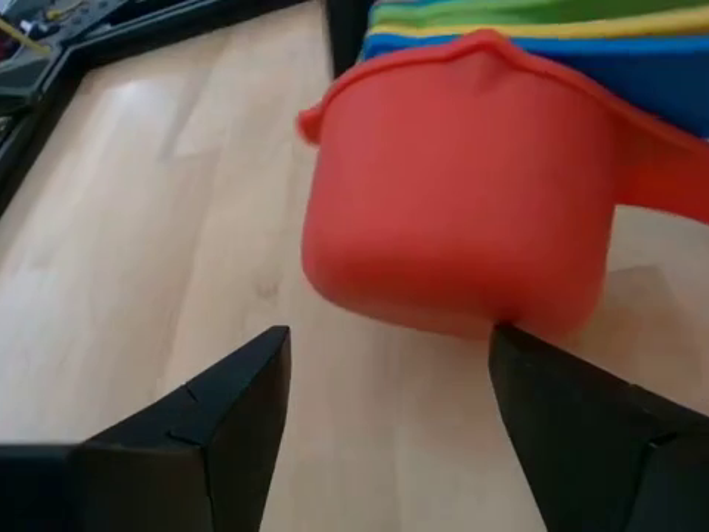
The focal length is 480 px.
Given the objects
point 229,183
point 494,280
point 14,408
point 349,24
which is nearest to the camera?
point 494,280

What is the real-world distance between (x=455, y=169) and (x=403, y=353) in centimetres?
8.6

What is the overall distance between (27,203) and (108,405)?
190 millimetres

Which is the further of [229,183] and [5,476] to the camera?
[229,183]

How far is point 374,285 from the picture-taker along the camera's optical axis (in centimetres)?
10.5

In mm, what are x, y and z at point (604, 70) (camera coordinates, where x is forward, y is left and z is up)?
(100, -53, 41)

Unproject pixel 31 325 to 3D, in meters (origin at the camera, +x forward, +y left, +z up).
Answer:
(0.236, 0.162, -0.030)

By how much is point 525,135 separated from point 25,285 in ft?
0.885

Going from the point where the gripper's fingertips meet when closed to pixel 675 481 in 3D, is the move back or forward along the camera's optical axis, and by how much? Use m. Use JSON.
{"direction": "back", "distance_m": 0.055}

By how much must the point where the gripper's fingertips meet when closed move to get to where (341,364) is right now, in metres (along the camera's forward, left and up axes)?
(0.064, 0.013, -0.015)

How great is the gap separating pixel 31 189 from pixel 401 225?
12.53 inches

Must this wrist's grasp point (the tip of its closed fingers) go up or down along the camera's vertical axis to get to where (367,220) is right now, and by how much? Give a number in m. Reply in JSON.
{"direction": "up", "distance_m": 0.030}

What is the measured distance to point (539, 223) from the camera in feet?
0.318

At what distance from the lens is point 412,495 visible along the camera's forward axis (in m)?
0.141

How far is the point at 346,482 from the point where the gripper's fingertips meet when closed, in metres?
0.063

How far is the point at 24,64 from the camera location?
2865 millimetres

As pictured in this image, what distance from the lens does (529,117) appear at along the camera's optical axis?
3.90 inches

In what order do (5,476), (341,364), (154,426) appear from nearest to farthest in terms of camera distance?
(5,476) → (154,426) → (341,364)

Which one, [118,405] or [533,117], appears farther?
[118,405]

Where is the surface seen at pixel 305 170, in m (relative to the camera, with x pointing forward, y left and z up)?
(0.247, 0.025, 0.049)

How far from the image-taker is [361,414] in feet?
0.527

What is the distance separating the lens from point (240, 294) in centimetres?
20.9

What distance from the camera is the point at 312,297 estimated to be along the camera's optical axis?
196 mm

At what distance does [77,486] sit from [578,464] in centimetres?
6.8

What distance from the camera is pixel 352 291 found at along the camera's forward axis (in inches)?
4.27

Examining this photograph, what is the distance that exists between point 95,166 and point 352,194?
27.3 cm

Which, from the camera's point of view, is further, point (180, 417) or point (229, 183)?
point (229, 183)
